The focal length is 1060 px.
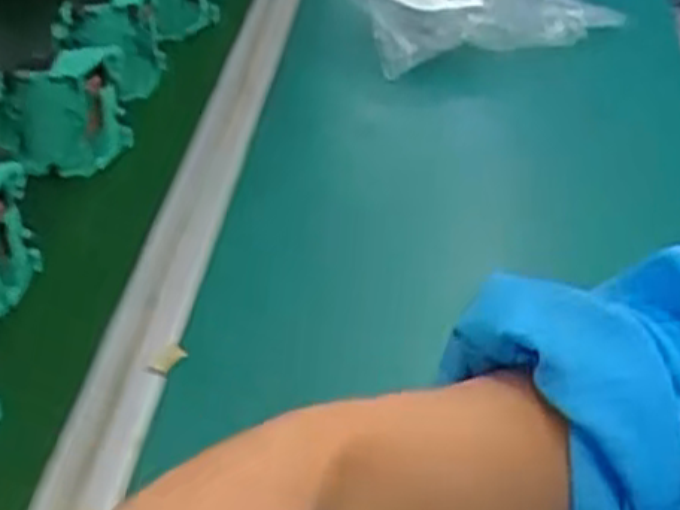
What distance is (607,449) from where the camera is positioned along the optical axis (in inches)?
11.99

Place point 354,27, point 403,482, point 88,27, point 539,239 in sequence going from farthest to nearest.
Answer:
point 539,239, point 354,27, point 88,27, point 403,482

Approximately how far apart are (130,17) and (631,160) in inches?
22.19

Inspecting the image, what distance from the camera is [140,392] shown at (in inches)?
20.48

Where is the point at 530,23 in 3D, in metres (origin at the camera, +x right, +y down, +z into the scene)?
(0.144, -0.176, 0.816)

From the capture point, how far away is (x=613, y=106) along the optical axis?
3.185 feet

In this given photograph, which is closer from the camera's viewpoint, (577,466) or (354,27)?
(577,466)

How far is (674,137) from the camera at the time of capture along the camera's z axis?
43.05 inches

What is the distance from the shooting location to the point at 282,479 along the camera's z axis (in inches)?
9.59

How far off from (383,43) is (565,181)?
0.32 m

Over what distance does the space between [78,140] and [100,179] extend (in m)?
0.03

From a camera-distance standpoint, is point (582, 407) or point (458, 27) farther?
point (458, 27)

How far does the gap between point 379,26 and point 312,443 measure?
573 mm

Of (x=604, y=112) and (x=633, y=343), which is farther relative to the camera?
(x=604, y=112)

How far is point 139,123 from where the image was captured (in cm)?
77.1

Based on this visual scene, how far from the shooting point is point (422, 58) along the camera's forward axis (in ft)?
2.53

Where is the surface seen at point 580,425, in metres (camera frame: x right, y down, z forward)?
(0.068, 0.048, 0.303)

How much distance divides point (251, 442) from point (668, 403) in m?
0.13

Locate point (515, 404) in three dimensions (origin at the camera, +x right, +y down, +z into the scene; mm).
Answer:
(51, 44, 309)

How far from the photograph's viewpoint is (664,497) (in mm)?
312

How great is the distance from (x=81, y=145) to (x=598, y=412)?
0.45 m

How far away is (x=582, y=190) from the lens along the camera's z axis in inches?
42.50

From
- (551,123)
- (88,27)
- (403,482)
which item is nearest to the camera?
(403,482)
